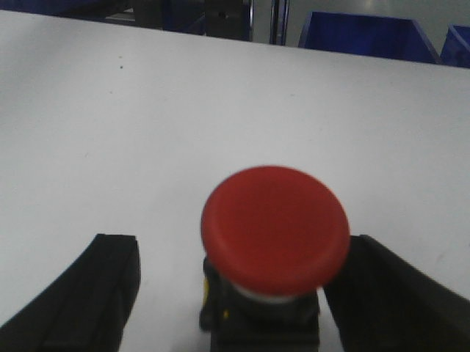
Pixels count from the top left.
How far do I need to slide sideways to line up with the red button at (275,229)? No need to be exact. right: 1 centimetre
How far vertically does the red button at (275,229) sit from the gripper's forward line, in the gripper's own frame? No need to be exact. up: 3 centimetres
